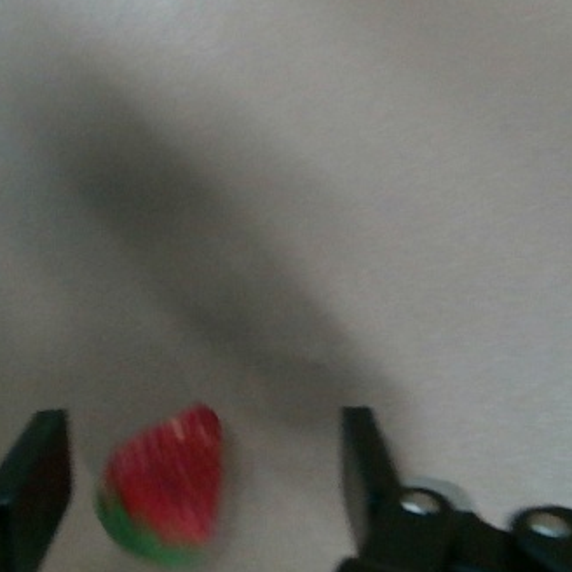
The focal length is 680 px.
Which direction, left or right, aligns the end effector with the strawberry? Reply in plain English.
=> The strawberry lies to the gripper's left.
